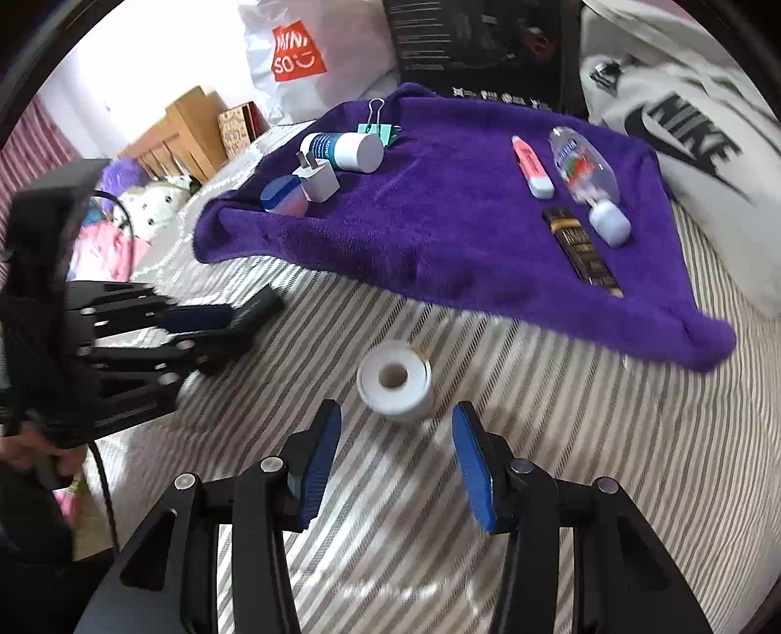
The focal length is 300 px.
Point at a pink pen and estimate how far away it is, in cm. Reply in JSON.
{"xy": [541, 186], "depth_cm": 17.6}
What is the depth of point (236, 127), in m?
0.58
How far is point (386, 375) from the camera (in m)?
0.12
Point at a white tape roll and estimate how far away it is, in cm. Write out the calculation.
Position in the image: (394, 375)
Opposite edges: (357, 384), (431, 379)
Apparent size = sqrt((431 - 357)^2 + (384 - 379)^2) = 74 px
Physical size ≈ 3.0 cm
Depth = focal length * physical size / apparent size = 300 * 3.0 / 74 = 12.2 cm
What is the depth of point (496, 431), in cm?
12.7
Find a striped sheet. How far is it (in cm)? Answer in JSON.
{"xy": [394, 555], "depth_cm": 10.7}
